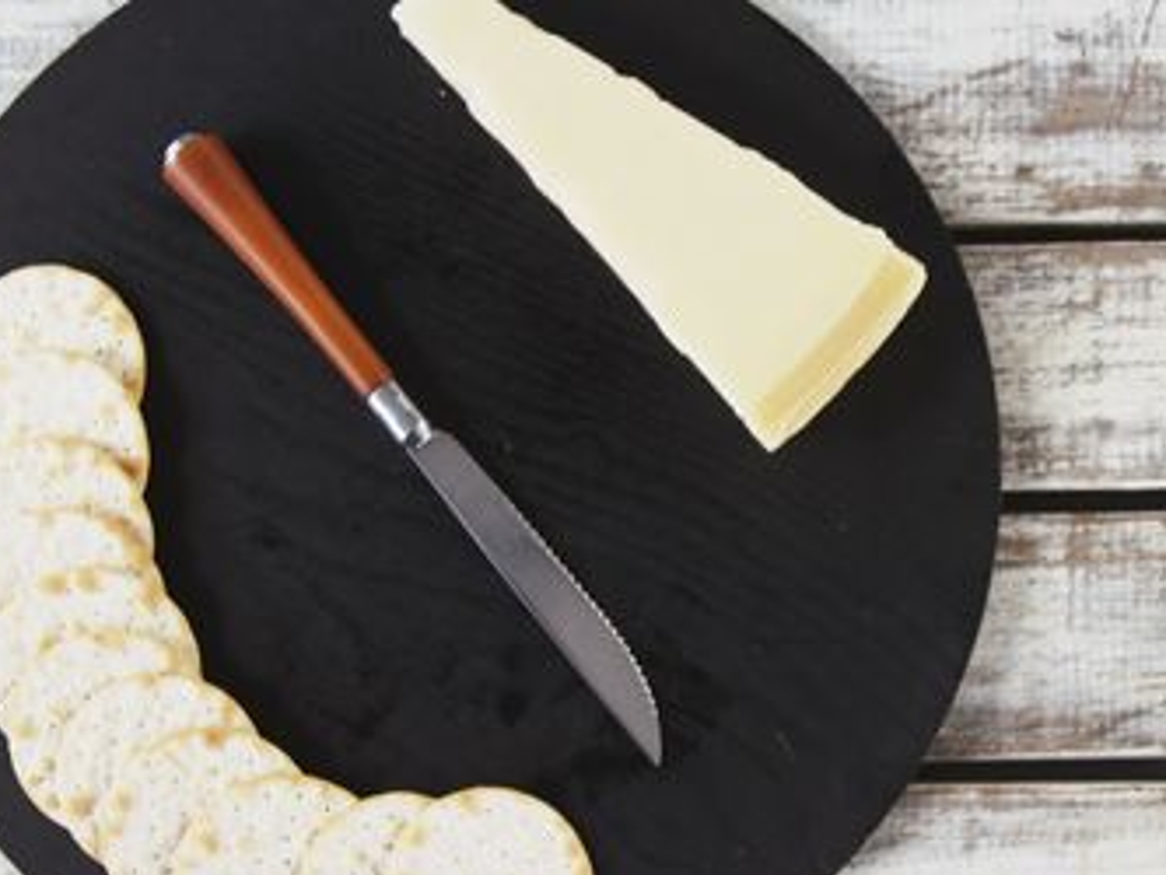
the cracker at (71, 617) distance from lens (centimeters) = 86.5
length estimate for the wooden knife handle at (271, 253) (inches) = 3.5
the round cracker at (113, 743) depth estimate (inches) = 33.9
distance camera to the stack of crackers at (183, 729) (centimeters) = 86.2
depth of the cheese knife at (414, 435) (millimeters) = 863
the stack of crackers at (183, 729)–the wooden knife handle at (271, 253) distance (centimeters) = 13.3
